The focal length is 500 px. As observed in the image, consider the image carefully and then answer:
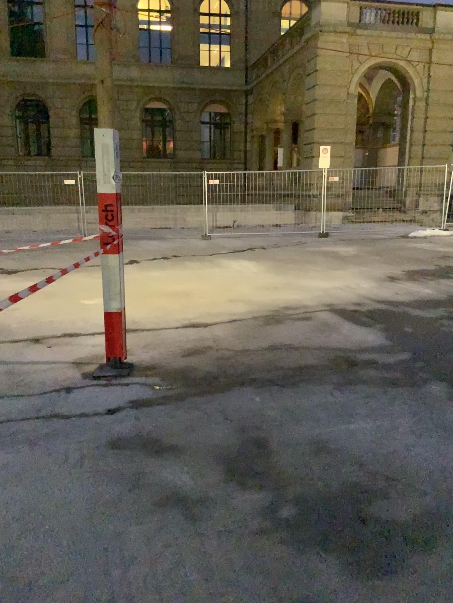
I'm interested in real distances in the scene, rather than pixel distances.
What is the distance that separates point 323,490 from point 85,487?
1.25 meters

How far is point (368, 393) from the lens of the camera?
12.2ft

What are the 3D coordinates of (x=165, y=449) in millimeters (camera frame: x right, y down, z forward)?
(-363, 933, 3012)

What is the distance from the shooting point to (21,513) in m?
2.45

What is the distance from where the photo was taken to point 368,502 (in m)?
2.46

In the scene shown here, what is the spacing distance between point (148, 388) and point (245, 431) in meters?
1.04

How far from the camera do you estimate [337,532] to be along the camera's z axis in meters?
2.25

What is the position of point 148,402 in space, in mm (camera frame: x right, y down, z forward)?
(-566, 796, 3689)

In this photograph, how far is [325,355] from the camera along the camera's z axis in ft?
15.0

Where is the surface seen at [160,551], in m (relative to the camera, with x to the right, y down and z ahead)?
(-0.28, 1.11, 2.17)

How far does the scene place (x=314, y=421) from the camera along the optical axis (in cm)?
331

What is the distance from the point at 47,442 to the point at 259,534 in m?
1.54

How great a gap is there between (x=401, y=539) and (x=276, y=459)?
84 centimetres

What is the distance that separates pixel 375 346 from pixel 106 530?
3204 mm

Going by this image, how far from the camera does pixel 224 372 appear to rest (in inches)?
168

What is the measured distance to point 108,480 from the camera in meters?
2.70

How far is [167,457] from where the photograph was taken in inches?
115
